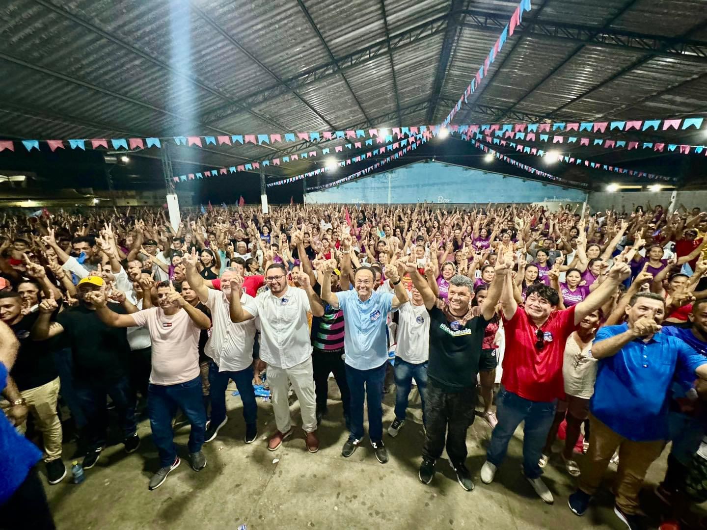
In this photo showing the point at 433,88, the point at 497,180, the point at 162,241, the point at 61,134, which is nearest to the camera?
the point at 162,241

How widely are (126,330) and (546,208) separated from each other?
827 inches

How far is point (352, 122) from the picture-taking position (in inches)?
547

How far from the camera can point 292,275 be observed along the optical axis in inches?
121

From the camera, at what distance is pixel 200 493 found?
2607 mm

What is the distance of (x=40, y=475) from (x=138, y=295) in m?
1.86

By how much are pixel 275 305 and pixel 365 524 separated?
1.97 meters

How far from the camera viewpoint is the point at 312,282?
383 cm

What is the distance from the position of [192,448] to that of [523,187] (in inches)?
855

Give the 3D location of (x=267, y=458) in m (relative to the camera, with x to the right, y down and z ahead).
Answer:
(-0.88, 1.98, 2.98)

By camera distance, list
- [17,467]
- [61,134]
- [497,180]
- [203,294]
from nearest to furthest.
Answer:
[17,467] → [203,294] → [61,134] → [497,180]

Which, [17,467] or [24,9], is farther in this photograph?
[24,9]

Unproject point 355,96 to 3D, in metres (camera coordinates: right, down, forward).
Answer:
(0.06, -6.35, 10.98)

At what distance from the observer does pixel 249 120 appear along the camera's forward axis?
10.1 metres

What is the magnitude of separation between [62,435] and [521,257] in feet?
17.6

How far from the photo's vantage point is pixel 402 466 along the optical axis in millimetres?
2873

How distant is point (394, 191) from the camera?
69.7 ft

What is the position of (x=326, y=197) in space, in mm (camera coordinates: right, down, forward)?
(-2139, -5339, 22812)

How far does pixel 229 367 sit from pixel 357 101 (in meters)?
11.5

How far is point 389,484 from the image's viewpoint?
2.68 m

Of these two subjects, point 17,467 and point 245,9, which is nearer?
point 17,467

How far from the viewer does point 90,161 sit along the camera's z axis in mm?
14250

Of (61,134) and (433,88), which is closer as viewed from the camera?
(61,134)
